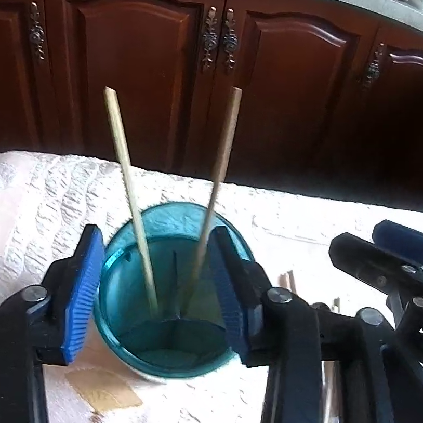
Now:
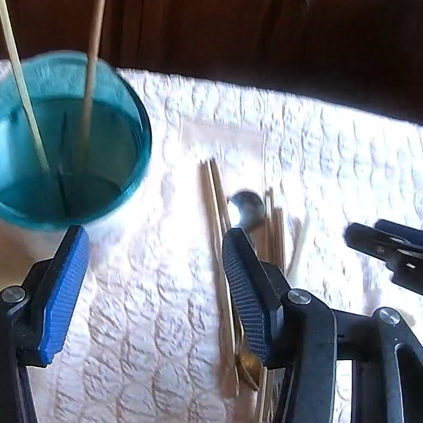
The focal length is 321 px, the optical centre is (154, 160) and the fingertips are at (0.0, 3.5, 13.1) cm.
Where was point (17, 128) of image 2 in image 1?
[131, 266]
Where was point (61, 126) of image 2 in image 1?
[171, 264]
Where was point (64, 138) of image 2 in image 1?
[175, 278]
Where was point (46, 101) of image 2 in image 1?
[159, 239]
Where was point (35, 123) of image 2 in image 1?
[149, 262]
